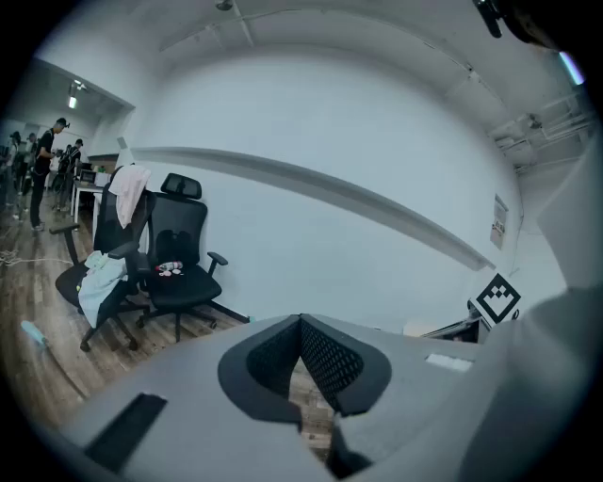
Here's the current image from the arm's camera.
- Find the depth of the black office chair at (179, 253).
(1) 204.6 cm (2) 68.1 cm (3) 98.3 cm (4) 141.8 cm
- 3
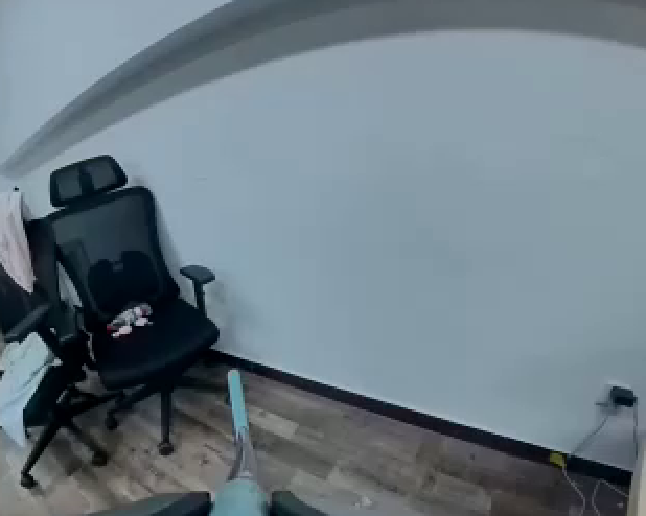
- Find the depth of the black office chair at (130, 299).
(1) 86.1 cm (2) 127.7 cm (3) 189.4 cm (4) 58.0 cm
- 2
